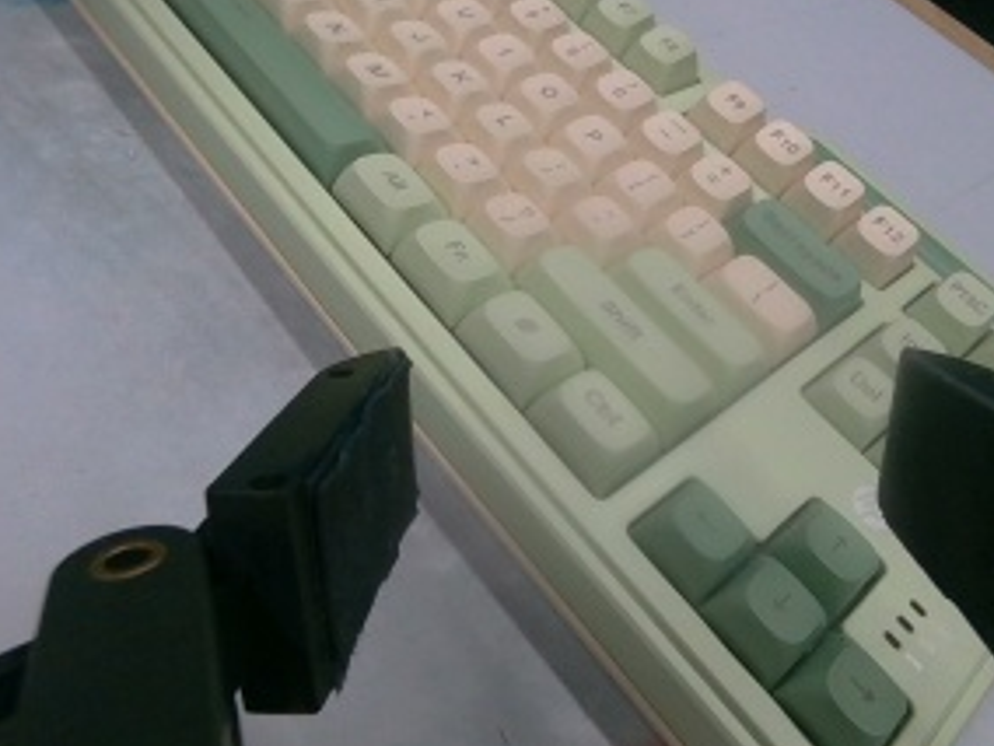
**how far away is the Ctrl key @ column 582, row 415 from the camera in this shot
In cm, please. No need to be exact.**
In camera coordinates, the Ctrl key @ column 582, row 415 has a depth of 15 cm.

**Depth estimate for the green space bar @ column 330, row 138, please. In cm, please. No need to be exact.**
The z-distance from the camera to the green space bar @ column 330, row 138 is 17 cm.

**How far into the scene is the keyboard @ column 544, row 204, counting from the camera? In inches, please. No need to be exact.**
Along the camera's viewing axis, the keyboard @ column 544, row 204 is 7 in out.

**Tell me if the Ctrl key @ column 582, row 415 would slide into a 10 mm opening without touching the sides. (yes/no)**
no

